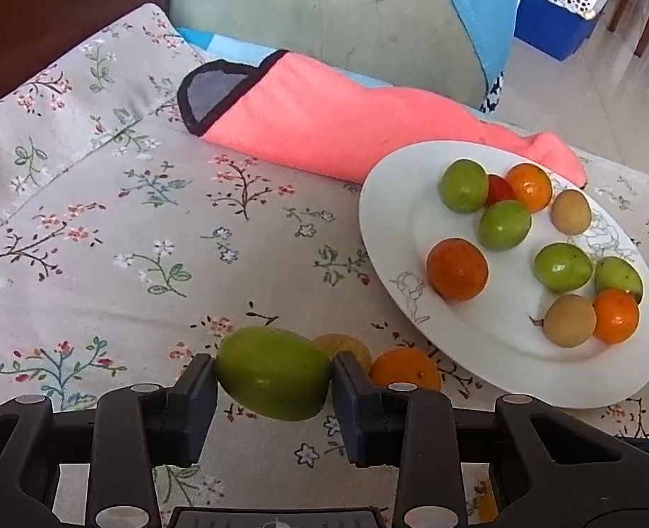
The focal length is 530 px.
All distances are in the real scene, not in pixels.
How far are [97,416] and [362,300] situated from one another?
0.182 metres

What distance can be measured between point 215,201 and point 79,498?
17.4 cm

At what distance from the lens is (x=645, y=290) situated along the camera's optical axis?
29.5 centimetres

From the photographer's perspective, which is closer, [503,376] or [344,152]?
[503,376]

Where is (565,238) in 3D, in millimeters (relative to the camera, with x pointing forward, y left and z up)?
(326, -161, 15)

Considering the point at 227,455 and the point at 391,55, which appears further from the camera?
the point at 391,55

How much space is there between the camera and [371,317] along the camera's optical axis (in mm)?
251

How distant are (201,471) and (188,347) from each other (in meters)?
0.056

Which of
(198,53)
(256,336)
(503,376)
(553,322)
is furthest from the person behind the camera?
(198,53)

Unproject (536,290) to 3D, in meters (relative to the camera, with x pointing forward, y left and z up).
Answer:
(0.282, -0.120, -0.016)

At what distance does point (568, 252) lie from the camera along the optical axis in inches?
10.87

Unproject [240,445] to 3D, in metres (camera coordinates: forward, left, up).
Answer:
(0.194, 0.032, -0.071)

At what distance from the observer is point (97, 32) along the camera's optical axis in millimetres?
344

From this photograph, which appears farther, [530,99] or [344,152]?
[530,99]

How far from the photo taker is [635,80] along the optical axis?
1757 mm

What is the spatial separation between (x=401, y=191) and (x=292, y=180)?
0.214ft

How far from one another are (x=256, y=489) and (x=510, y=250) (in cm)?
20.3

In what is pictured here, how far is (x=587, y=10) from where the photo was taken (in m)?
1.437

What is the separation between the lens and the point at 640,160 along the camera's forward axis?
4.111 ft

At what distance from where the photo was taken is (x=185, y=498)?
17.5 centimetres

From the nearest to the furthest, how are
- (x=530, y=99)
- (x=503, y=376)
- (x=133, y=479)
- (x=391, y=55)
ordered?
(x=133, y=479) < (x=503, y=376) < (x=391, y=55) < (x=530, y=99)

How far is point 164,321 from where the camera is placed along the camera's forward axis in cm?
22.4

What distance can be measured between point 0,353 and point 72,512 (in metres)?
0.079
